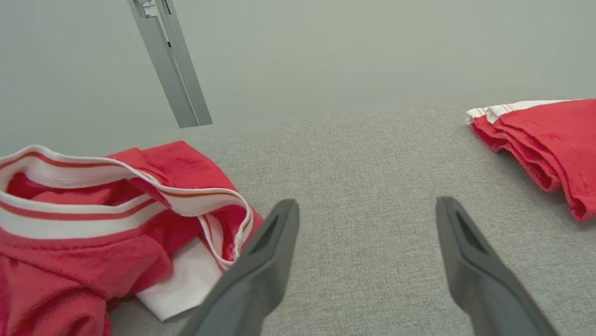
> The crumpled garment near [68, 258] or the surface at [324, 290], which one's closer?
The crumpled garment near [68, 258] is in front.
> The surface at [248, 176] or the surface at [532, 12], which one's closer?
The surface at [248, 176] is in front.
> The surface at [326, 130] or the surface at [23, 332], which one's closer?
The surface at [23, 332] is in front.
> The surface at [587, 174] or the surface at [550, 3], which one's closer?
The surface at [587, 174] is in front.
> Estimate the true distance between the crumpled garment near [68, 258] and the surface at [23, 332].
They're about 0.036 metres apart.
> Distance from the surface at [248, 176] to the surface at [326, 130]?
Somewhere around 0.115 metres.
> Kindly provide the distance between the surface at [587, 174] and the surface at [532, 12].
0.619 metres
